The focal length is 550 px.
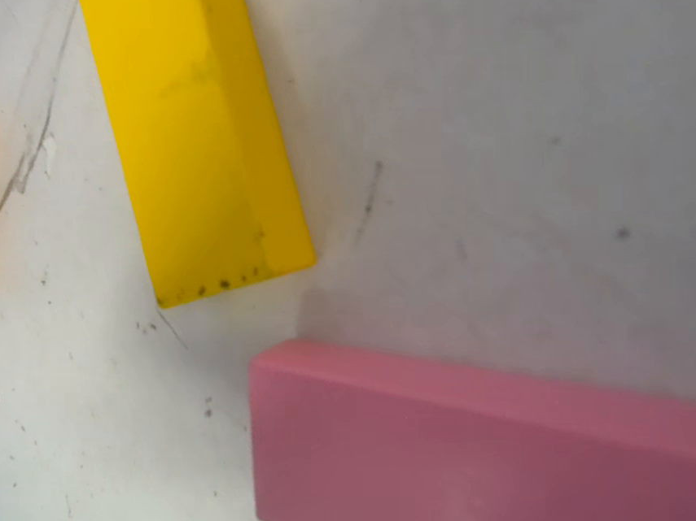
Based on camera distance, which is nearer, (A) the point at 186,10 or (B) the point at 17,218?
(A) the point at 186,10

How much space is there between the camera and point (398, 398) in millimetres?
85

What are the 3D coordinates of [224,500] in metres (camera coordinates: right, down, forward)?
(-0.029, 0.052, 0.125)

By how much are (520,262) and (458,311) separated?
0.01 m

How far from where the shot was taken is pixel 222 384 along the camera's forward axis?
120mm

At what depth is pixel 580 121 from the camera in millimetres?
84

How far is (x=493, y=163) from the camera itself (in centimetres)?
8.9

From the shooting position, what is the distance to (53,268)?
0.14 meters

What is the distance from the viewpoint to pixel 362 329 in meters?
0.10

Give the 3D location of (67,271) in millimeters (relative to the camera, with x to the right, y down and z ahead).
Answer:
(-79, 3, 142)

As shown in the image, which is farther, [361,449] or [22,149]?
[22,149]

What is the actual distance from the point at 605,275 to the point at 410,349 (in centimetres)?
2.8

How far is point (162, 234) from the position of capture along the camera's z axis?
0.336ft

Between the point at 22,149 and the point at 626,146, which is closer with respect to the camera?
the point at 626,146

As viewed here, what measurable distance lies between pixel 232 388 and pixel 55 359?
0.07 metres

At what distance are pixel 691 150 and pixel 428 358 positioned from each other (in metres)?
0.04

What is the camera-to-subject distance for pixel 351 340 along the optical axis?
103 mm

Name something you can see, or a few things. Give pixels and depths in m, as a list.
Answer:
- pink block [499,520]: 0.081 m
